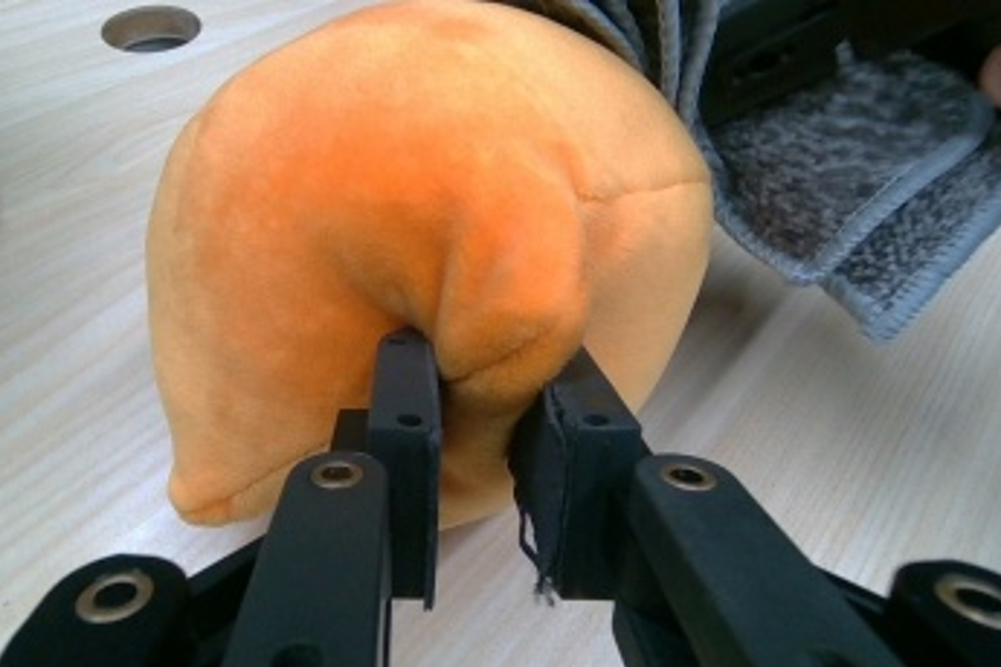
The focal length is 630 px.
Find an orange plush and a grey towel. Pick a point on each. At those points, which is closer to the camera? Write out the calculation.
Orange plush: at (436, 175), depth ≈ 8.8 cm
Grey towel: at (871, 172), depth ≈ 13.4 cm
Depths: 8.8 < 13.4
Closer to the camera: orange plush
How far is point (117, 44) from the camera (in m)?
0.322
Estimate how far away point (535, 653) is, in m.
0.156
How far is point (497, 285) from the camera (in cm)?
8.6
